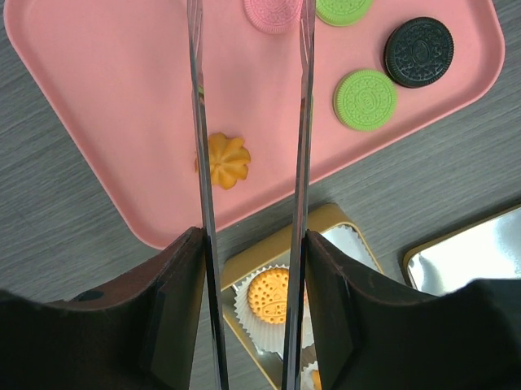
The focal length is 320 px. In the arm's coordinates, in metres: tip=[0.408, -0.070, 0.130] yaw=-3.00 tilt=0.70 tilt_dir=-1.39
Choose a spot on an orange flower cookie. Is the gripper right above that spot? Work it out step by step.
Orange flower cookie: pixel (230, 158)
Where the gripper would land: (259, 195)
Error right in the image ≈ -0.021 m
Error up in the image ≈ 0.031 m
Image right, in the arm's axes = (cos(yaw), sin(yaw)) = (cos(-3.00), sin(-3.00)) = (-0.990, -0.141)
Image up, in the arm's axes = (-sin(yaw), cos(yaw)) = (0.141, -0.990)
Move = error right * image right + error up * image up = -0.021 * (-0.990, -0.141) + 0.031 * (0.141, -0.990) = (0.025, -0.028) m
Goal = tip + move = (0.408, -0.070) + (0.025, -0.028) = (0.433, -0.098) m
Distance to move = sqrt(0.025^2 + (-0.028)^2) = 0.038 m
Lined up (within 0.02 m)? 0.038 >= 0.02, so no
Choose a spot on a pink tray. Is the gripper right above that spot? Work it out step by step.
Pink tray: pixel (107, 61)
Where the gripper would land: (259, 195)
Error right in the image ≈ -0.113 m
Error up in the image ≈ 0.102 m
Image right, in the arm's axes = (cos(yaw), sin(yaw)) = (cos(-3.00), sin(-3.00)) = (-0.990, -0.141)
Image up, in the arm's axes = (-sin(yaw), cos(yaw)) = (0.141, -0.990)
Move = error right * image right + error up * image up = -0.113 * (-0.990, -0.141) + 0.102 * (0.141, -0.990) = (0.126, -0.085) m
Goal = tip + move = (0.408, -0.070) + (0.126, -0.085) = (0.534, -0.155) m
Distance to move = sqrt(0.126^2 + (-0.085)^2) = 0.152 m
Lined up (within 0.02 m)? 0.152 >= 0.02, so no
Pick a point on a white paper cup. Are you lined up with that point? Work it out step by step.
White paper cup: pixel (266, 336)
Where the gripper would land: (259, 195)
Error right in the image ≈ 0.007 m
Error up in the image ≈ -0.117 m
Image right, in the arm's axes = (cos(yaw), sin(yaw)) = (cos(-3.00), sin(-3.00)) = (-0.990, -0.141)
Image up, in the arm's axes = (-sin(yaw), cos(yaw)) = (0.141, -0.990)
Move = error right * image right + error up * image up = 0.007 * (-0.990, -0.141) + (-0.117) * (0.141, -0.990) = (-0.023, 0.115) m
Goal = tip + move = (0.408, -0.070) + (-0.023, 0.115) = (0.385, 0.045) m
Distance to move = sqrt((-0.023)^2 + 0.115^2) = 0.117 m
Lined up (within 0.02 m)? 0.117 >= 0.02, so no
